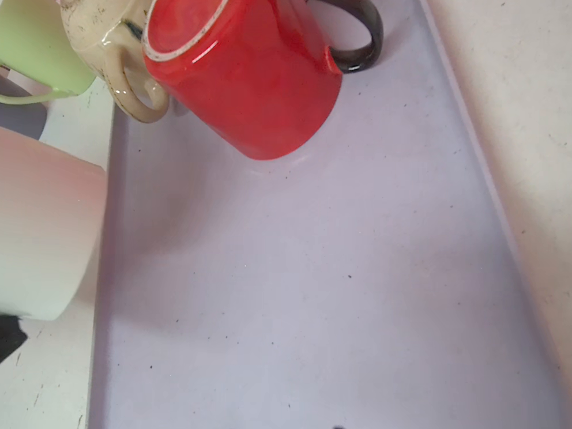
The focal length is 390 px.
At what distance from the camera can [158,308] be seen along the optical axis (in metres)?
0.26

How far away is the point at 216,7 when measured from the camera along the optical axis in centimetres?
18.1

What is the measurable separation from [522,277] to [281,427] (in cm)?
12.6

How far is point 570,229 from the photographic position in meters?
0.15

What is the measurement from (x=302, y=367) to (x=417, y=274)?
71 mm

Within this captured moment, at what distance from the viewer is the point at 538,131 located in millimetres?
171

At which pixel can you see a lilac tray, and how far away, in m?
(315, 305), 0.199 m

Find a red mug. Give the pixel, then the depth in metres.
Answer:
[255, 83], 0.197 metres

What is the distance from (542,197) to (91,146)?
0.39 meters

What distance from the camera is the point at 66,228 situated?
182mm

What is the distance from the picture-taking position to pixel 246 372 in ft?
0.69

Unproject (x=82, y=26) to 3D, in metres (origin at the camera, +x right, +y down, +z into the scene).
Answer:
(-0.146, -0.126, 0.279)

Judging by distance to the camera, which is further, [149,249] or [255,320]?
[149,249]

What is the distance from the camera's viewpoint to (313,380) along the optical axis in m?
0.19

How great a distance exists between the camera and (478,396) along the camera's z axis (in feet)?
0.49

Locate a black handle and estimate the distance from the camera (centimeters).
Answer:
[358, 9], 19.1 centimeters

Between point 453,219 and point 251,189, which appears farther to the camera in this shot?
point 251,189

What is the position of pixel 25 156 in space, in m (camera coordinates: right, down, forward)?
(-0.125, -0.026, 0.183)

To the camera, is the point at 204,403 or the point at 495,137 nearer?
the point at 495,137

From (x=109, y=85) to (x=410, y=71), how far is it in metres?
0.20
